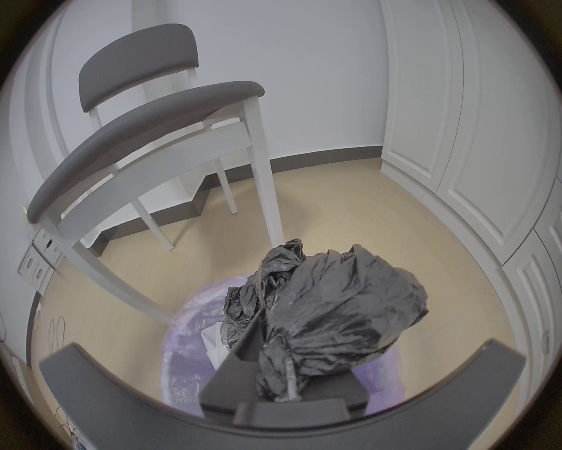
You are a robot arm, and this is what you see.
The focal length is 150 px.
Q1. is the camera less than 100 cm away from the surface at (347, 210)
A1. Yes.

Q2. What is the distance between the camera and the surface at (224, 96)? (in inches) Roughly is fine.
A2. ~5 in.

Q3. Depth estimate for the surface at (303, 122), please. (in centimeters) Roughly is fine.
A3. ~76 cm.

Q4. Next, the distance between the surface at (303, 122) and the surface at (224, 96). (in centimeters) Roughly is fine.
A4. ~79 cm.

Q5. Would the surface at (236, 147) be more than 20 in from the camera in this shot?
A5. No.

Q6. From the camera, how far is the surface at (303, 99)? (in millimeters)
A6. ~669 mm.

